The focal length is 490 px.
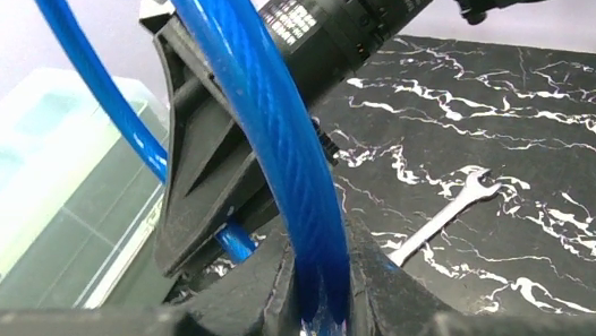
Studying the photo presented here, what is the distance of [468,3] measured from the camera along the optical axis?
0.690 feet

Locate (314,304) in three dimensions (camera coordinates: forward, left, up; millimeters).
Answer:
(110, -4, -31)

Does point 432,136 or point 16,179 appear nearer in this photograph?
point 16,179

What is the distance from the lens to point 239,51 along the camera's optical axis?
8.5 centimetres

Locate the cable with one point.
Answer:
(306, 229)

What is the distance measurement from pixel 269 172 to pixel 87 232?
0.429 metres

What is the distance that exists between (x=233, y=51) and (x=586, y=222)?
0.491 metres

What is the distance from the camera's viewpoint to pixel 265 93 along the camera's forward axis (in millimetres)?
88

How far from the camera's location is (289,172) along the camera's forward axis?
0.309 ft

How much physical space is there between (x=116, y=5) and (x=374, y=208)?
0.479 meters

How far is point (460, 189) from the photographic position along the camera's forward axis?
1.773 ft

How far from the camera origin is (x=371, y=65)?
0.721 m

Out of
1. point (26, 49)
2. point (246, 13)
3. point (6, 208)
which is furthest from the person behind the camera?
point (26, 49)

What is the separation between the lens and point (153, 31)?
0.301 metres

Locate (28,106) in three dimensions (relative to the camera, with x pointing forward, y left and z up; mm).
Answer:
(545, 289, 66)

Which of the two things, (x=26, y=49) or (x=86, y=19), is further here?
(x=86, y=19)

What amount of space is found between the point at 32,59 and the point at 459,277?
0.589 metres

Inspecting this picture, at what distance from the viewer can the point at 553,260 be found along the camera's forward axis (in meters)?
0.456
